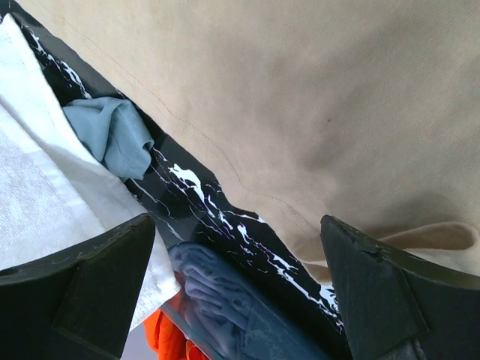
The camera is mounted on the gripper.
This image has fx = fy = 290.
1. Would the horizontal pixel coordinate of the centre be larger than that of the tan cloth @ (x=320, y=108)?
no
2. Is a small leftward camera yaw a good way to centre the blue-grey garment @ (x=109, y=127)?
yes
3. If a hand at the photo's centre reaches for the blue-grey garment @ (x=109, y=127), does it go right or left?
left
4. Which side of the white cloth @ (x=70, y=198) would you tap to send it toward the middle of the picture, right or left?
left
